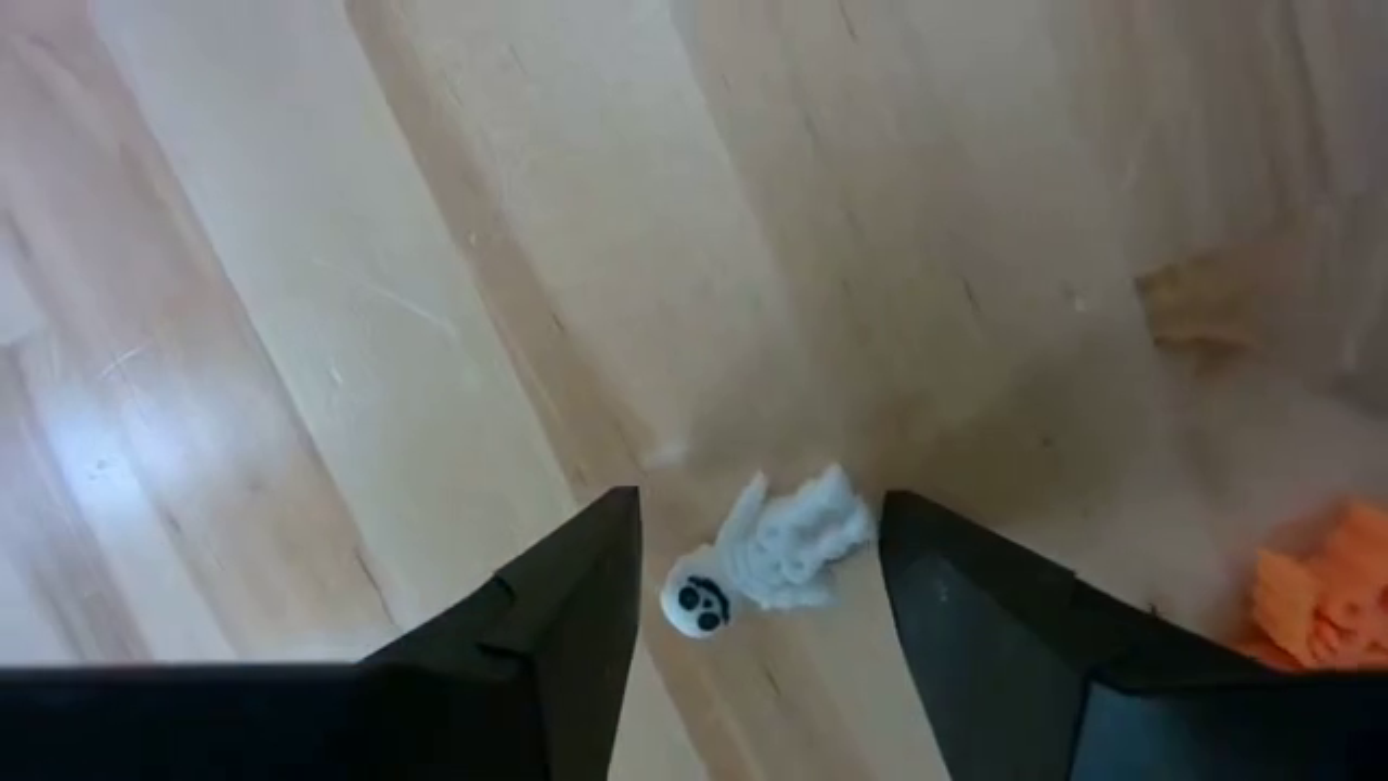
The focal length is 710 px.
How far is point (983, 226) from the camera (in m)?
0.097
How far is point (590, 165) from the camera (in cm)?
10.6
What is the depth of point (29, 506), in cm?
14.6
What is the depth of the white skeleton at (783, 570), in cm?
11.6
